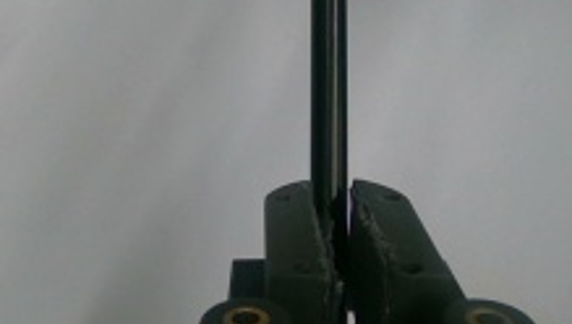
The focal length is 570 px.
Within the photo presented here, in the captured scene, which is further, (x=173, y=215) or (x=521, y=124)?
(x=521, y=124)

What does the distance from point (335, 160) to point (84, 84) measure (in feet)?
0.474

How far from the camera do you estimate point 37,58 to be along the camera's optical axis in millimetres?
210

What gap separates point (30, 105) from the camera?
20.3 centimetres

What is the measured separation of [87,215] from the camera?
0.625 feet

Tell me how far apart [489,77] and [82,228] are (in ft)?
0.531

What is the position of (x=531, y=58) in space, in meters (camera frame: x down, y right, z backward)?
(-0.041, 0.098, -0.229)

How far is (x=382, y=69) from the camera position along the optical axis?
0.221 m

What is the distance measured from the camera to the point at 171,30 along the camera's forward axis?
0.219 m

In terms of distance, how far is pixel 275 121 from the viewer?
20.9 cm

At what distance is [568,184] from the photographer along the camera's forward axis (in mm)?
211

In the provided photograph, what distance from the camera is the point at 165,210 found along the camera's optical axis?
0.194 meters

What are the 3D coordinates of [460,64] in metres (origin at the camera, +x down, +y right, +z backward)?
(-0.038, 0.069, -0.225)

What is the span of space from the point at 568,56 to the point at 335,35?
6.81 inches

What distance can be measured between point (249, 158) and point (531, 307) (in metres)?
0.111

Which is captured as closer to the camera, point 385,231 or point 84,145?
point 385,231

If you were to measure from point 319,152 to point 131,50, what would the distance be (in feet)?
0.468

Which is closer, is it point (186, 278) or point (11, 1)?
point (186, 278)

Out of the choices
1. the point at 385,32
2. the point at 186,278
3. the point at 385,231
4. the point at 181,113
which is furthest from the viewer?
the point at 385,32

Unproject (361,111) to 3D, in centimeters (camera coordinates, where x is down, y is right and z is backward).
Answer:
(-1.9, 2.8, -21.4)

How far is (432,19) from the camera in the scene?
23.1 centimetres

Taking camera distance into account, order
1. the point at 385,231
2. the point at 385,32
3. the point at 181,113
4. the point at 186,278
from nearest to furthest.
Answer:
the point at 385,231 < the point at 186,278 < the point at 181,113 < the point at 385,32

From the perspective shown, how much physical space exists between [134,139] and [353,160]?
0.079 metres
